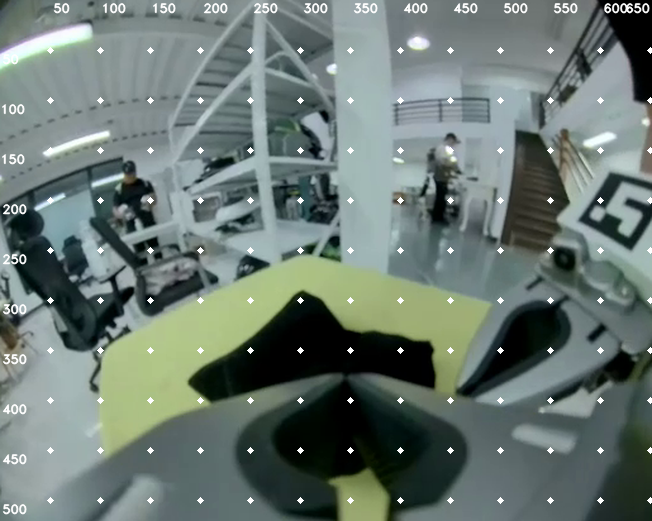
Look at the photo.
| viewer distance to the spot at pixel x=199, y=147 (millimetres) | 1507 |
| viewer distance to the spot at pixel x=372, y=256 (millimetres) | 1099 |
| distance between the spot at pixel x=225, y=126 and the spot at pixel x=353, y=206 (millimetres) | 1156 |
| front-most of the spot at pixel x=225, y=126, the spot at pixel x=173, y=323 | spot at pixel x=173, y=323 |
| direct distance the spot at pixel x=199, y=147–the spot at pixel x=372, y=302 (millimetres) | 2053 |
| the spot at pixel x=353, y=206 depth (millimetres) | 1035 |
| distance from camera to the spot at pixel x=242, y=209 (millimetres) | 1262 |
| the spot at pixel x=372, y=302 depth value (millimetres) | 379 |
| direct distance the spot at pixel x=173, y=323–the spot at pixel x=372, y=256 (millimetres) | 981 |
